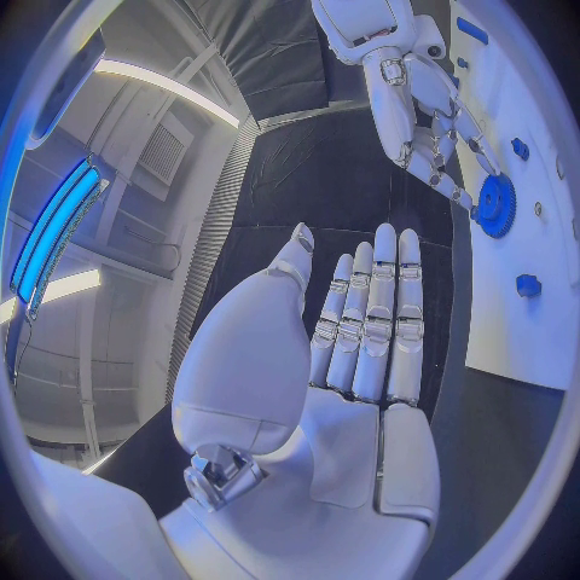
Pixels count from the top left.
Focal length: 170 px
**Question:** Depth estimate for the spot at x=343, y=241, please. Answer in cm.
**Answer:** 72.5 centimetres

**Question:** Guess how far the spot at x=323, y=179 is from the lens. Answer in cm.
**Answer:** 81.5 centimetres

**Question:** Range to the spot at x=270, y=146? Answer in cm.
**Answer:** 107.0 centimetres

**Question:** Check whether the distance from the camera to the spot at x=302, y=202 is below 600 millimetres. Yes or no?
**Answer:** no

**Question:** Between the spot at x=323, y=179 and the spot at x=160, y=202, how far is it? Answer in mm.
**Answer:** 2287 millimetres

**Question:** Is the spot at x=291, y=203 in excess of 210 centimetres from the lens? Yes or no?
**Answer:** no

